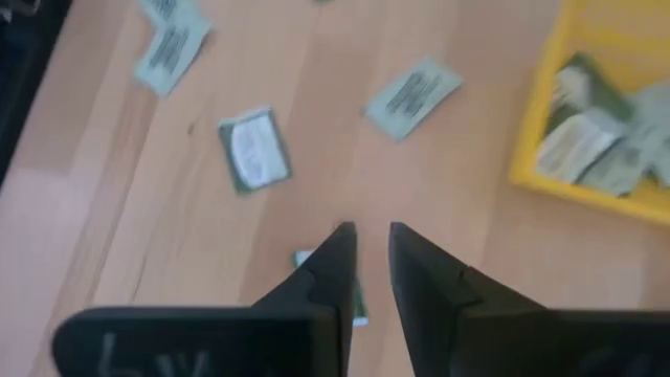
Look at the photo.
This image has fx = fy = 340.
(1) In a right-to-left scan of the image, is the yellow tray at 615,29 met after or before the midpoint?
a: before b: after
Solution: a
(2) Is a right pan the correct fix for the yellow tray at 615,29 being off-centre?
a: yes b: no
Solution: a
